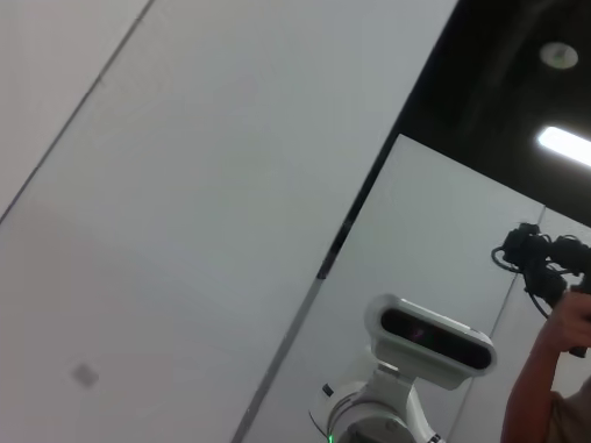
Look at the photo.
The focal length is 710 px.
Operator: Determine the additional camera distance of the point at x=291, y=407 over the point at x=97, y=195. [meters]
Robot: 0.526 m.
Operator: how far away is the point at x=355, y=156 from the camera in this shot
[meters]
Robot: 1.020 m.
Operator: Of the point at x=404, y=102 and the point at x=451, y=266, which one is farther from the camera?
Robot: The point at x=451, y=266.
Operator: Report the point-to-point distance between the point at x=451, y=266 and the point at x=93, y=321. [meters]
Robot: 0.917 m.
Operator: Quick sanity check: the point at x=47, y=86 more than 1.4 m out from the camera? Yes or no?
Robot: No.
